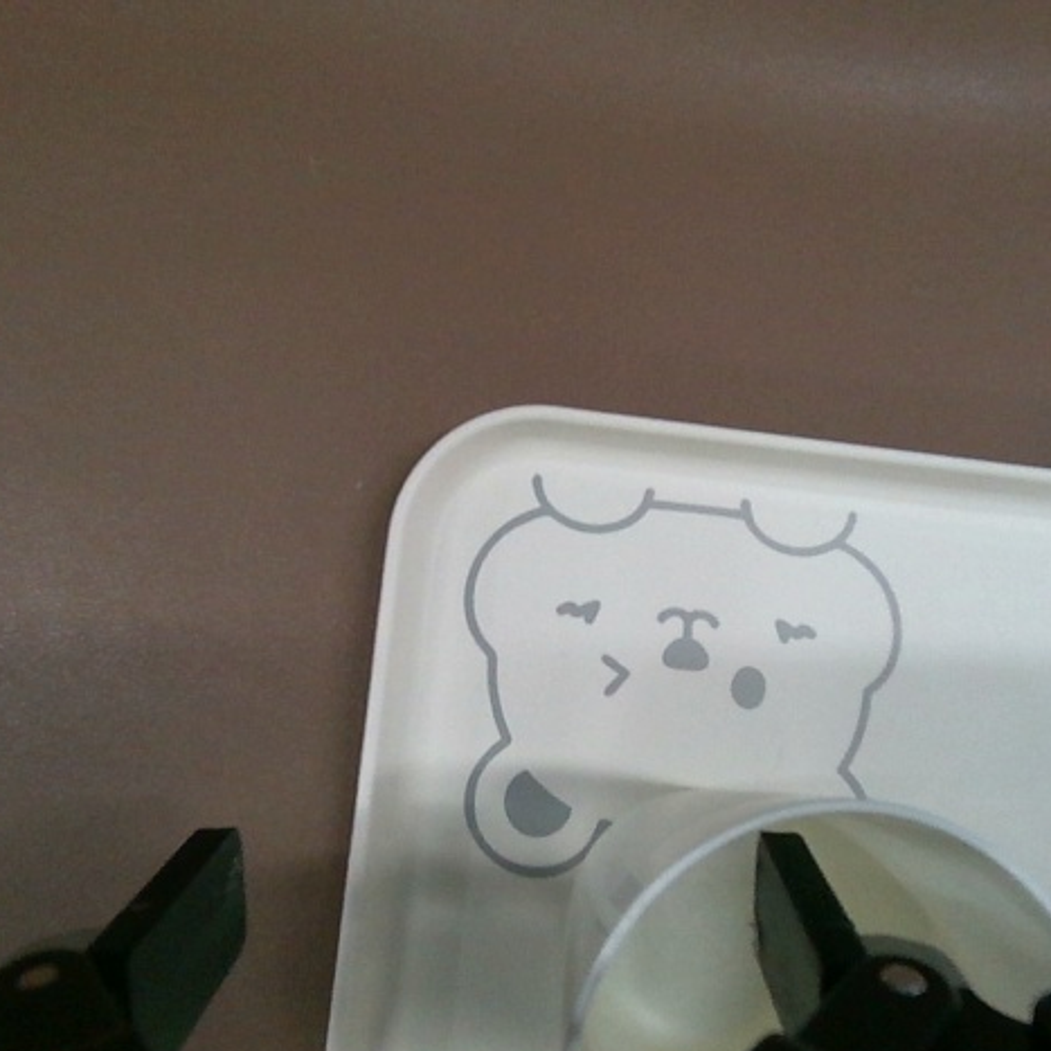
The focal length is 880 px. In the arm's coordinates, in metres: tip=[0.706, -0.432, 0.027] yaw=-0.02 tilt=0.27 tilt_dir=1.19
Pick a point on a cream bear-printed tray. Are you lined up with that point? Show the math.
Cream bear-printed tray: pixel (633, 608)
Where the gripper would land: (495, 852)
Gap right in the image ≈ 0.032 m
Gap up in the image ≈ 0.054 m
Image right, in the arm's axes = (cos(yaw), sin(yaw)) = (cos(-0.02), sin(-0.02)) = (1.000, -0.020)
Image up, in the arm's axes = (-sin(yaw), cos(yaw)) = (0.020, 1.000)
Move = gap right · image right + gap up · image up = 0.032 · (1.000, -0.020) + 0.054 · (0.020, 1.000) = (0.033, 0.053) m
Target = tip + move = (0.706, -0.432) + (0.033, 0.053) = (0.739, -0.379) m
Distance to move = √(0.033² + 0.053²) = 0.062 m
Lined up (within 0.02 m)? 0.062 ≥ 0.02, so no
